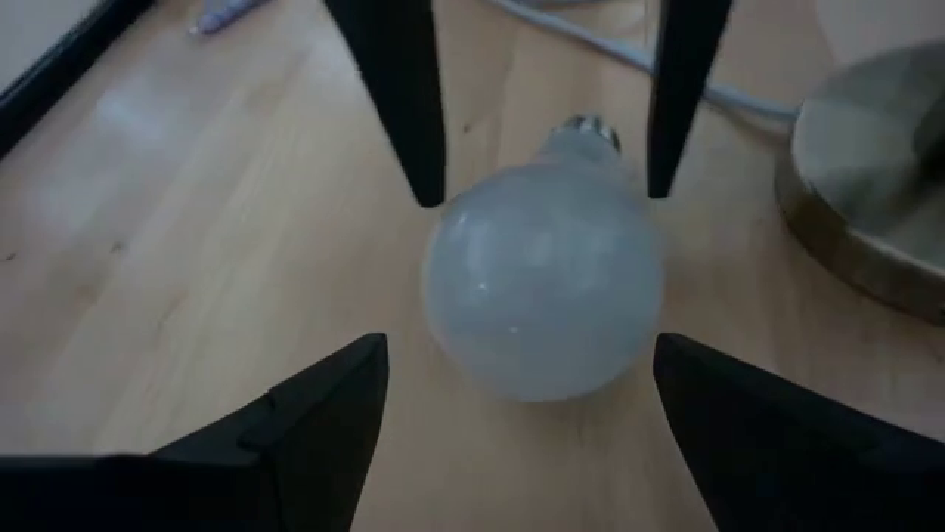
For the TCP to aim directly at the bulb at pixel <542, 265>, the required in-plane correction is 0.003m to the right and 0.024m up.
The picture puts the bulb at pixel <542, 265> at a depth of 0.095m.
